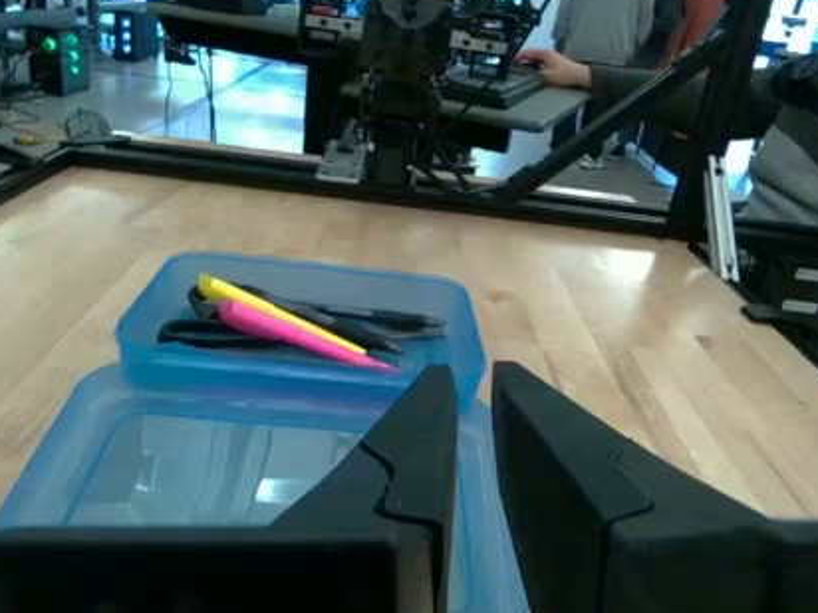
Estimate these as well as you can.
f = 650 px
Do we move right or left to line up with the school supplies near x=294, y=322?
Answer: Left.
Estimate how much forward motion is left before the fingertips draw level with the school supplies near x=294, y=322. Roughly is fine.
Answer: 295 mm.
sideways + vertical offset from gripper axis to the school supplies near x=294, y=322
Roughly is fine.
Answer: Left: 85 mm; down: 123 mm.
